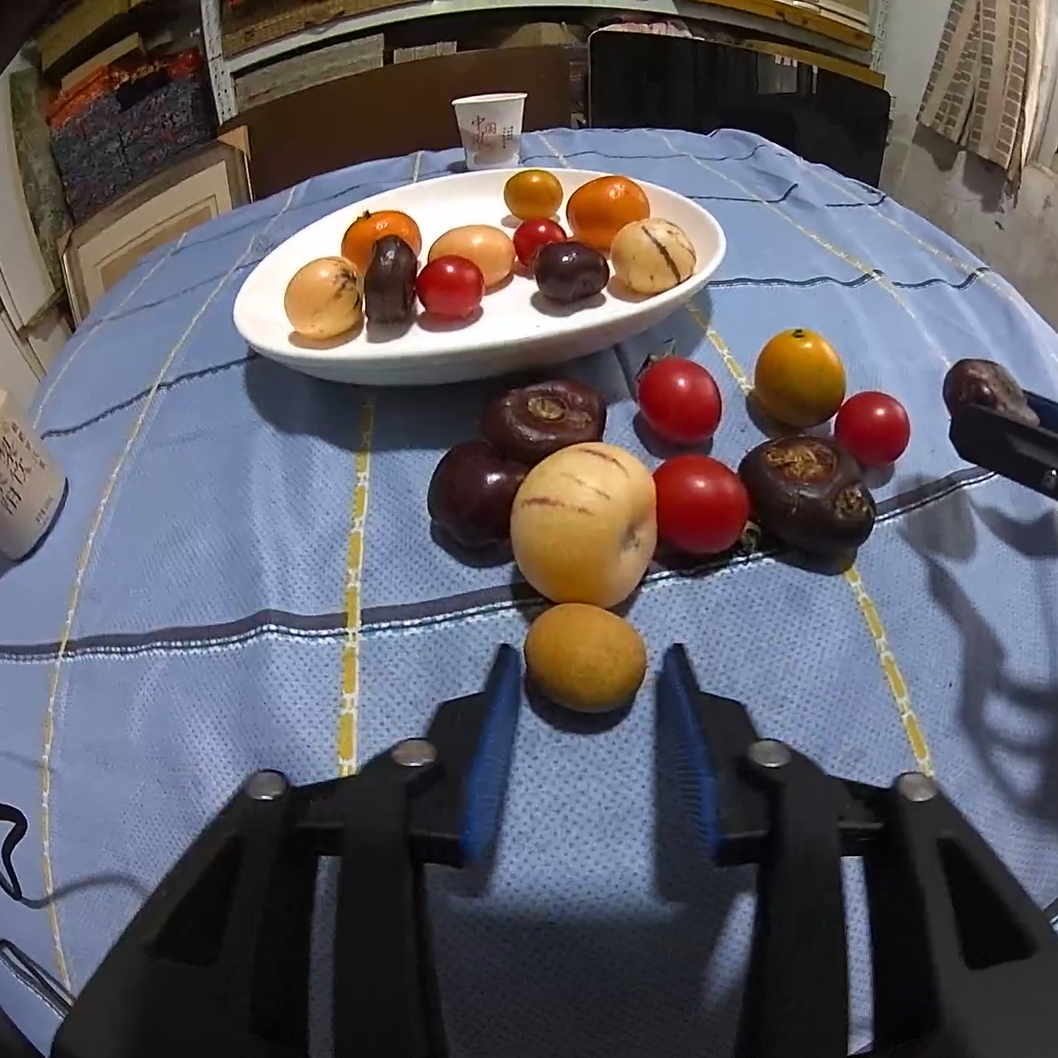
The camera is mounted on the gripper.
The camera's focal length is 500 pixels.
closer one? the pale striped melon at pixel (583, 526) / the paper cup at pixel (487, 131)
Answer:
pale striped melon
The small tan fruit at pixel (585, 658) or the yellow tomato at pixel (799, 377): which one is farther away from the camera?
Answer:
yellow tomato
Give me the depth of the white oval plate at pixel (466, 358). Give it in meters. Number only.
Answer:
0.151
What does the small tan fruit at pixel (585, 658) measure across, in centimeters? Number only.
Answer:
2.9
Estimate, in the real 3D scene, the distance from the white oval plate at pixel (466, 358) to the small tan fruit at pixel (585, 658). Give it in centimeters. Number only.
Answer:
10.2
